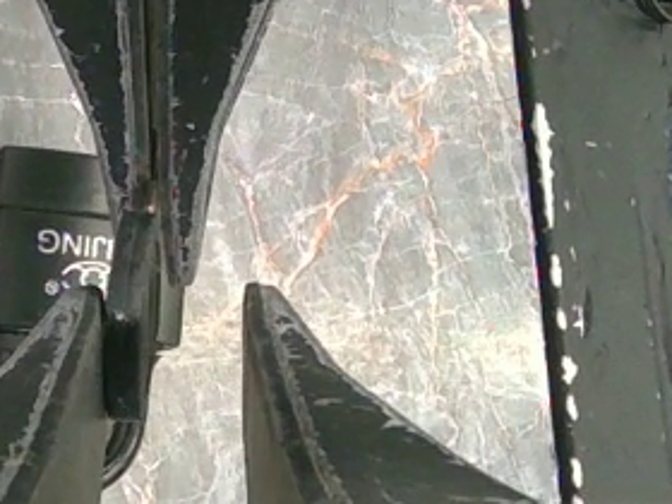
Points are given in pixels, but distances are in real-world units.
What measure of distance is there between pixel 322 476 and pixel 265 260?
0.776 ft

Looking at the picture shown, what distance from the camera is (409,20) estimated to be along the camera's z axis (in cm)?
36.9

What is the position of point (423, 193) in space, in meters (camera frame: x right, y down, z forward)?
(0.028, -0.020, 0.353)

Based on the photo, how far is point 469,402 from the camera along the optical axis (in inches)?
13.41

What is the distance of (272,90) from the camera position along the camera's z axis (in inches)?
13.20

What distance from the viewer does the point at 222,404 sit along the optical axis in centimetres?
30.1

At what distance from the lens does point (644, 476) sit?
0.37 metres

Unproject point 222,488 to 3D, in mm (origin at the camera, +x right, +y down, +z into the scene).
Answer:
(-33, 66, 295)

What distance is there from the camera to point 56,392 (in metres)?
0.10

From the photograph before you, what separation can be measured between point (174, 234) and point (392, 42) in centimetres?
20.3

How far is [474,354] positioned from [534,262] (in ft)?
0.14

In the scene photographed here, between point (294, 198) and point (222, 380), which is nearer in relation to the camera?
point (222, 380)

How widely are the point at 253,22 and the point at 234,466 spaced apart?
18.0 centimetres

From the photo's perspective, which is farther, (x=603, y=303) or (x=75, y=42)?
(x=603, y=303)

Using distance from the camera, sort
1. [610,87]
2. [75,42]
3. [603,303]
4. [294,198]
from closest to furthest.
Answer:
[75,42] < [294,198] < [603,303] < [610,87]

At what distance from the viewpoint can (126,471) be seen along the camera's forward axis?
283 mm

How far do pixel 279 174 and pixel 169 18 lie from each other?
18.5 centimetres

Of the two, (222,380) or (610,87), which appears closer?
(222,380)

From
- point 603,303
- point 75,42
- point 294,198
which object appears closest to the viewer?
point 75,42

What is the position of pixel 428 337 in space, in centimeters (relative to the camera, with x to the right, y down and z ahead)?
(2.8, 2.7, 34.0)

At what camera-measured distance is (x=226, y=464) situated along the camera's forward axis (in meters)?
0.30

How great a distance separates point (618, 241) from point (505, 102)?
0.06 m

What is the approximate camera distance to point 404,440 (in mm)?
94
